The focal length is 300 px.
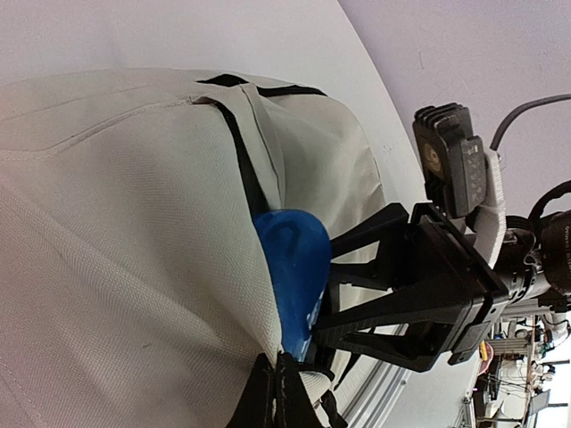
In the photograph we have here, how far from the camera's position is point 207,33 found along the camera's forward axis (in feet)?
1.17

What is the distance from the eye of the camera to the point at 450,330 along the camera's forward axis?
0.443 ft

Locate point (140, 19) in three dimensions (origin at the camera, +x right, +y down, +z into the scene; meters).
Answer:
(-0.167, -0.229, 0.294)

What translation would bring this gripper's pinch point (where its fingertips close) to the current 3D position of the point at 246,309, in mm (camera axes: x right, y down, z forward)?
(-12, -15, 11)

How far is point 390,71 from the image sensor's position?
0.69 meters

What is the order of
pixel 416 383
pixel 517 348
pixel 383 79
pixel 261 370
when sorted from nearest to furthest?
pixel 261 370 → pixel 416 383 → pixel 383 79 → pixel 517 348

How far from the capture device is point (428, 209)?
202 mm

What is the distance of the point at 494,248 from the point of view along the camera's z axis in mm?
146

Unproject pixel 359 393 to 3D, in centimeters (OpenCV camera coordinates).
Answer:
(12.8, 28.9, 40.2)

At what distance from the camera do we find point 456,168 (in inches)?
4.98

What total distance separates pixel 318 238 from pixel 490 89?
67.9cm

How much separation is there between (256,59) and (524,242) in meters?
0.40

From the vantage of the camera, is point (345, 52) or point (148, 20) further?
point (345, 52)

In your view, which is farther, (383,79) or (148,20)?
(383,79)

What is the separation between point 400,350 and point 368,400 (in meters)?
0.34

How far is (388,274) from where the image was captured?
0.21 m

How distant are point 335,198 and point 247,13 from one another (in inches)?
14.04

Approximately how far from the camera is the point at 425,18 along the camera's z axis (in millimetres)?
570

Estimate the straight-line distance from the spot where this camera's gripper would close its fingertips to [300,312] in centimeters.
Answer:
4.3

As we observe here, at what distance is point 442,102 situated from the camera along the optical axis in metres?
0.64

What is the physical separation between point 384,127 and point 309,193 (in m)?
0.47

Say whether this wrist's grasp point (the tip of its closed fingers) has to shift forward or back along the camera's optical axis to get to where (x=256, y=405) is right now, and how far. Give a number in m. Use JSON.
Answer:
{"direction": "back", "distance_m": 0.031}

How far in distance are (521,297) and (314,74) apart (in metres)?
0.46

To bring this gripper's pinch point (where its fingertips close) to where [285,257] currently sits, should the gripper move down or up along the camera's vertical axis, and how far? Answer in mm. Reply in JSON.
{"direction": "up", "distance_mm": 30}

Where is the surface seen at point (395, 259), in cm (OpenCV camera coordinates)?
(8.5, 3.6, 20.6)

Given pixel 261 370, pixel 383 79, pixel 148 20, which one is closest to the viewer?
pixel 261 370

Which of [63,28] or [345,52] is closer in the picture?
[63,28]
